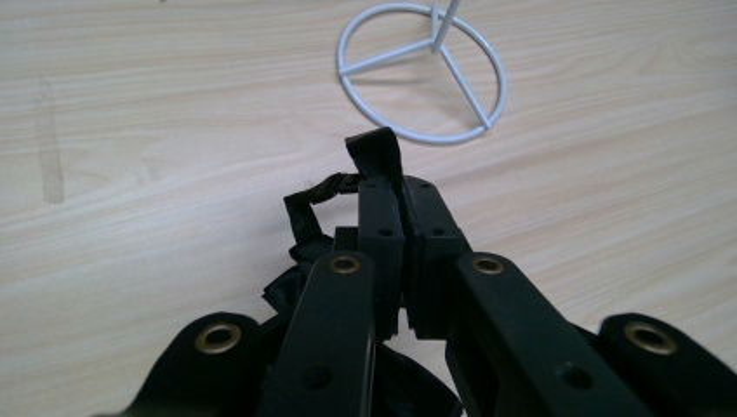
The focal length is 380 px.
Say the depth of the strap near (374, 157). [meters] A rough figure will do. 0.13 meters.
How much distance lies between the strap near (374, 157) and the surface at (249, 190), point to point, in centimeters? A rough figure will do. 13 centimeters.
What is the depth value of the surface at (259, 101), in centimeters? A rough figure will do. 26 centimeters.
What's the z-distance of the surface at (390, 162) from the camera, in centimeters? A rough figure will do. 13 centimeters.
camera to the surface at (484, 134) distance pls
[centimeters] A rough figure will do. 29 centimeters.
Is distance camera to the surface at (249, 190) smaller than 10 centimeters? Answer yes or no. No.
